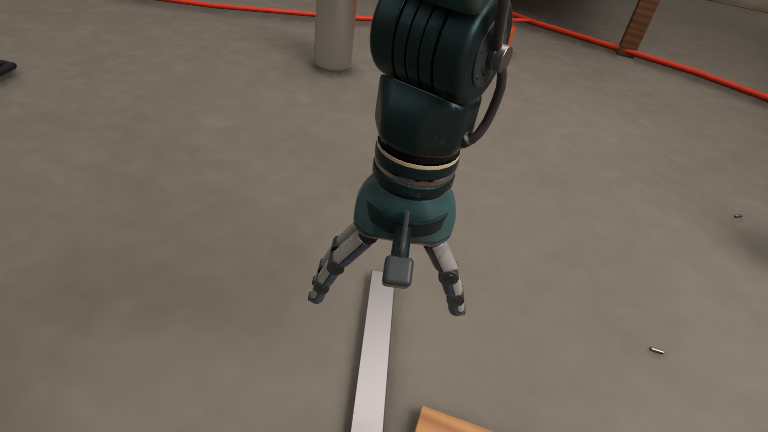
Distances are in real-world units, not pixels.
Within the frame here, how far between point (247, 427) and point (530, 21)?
181.3 cm

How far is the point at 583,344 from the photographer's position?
627mm

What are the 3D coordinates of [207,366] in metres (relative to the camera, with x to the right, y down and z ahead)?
(-0.199, 0.170, 0.530)

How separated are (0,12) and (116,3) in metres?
0.294

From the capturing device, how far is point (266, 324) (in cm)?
58.5

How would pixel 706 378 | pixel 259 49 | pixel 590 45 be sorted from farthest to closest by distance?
1. pixel 590 45
2. pixel 259 49
3. pixel 706 378

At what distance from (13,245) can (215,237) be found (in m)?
0.257

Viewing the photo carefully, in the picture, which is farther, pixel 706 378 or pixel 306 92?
pixel 306 92

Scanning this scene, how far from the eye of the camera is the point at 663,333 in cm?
66.1

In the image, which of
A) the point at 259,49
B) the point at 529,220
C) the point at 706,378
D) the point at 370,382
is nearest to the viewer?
the point at 370,382

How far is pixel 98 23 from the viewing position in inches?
50.89

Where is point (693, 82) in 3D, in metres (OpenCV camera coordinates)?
(1.035, -0.447, 1.572)

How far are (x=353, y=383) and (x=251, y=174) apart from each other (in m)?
0.443

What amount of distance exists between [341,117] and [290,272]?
19.26 inches

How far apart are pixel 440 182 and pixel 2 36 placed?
134.0 cm

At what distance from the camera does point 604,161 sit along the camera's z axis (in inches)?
41.12

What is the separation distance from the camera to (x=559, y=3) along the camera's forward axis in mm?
2262

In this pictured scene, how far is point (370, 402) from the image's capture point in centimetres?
50.6

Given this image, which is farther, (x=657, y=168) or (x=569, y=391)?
(x=657, y=168)

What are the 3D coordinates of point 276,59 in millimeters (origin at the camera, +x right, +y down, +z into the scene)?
(-288, -419, 1257)

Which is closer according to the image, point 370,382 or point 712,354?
point 370,382

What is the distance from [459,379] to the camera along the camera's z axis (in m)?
0.560

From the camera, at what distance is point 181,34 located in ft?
4.295
